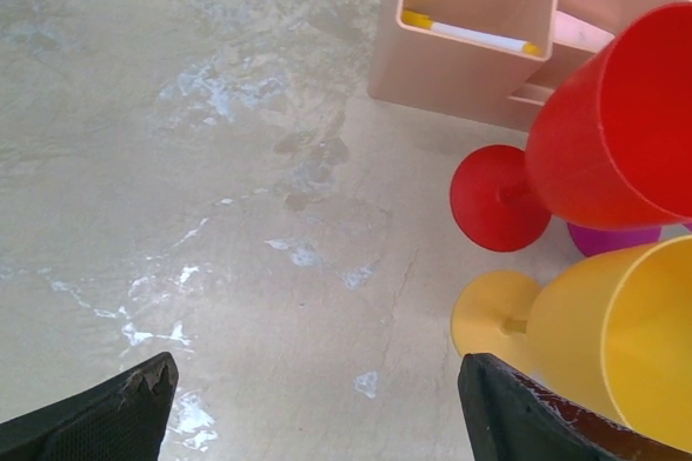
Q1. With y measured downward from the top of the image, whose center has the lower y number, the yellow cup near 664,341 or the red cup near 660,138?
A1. The red cup.

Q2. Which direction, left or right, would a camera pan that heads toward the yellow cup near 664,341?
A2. Right.

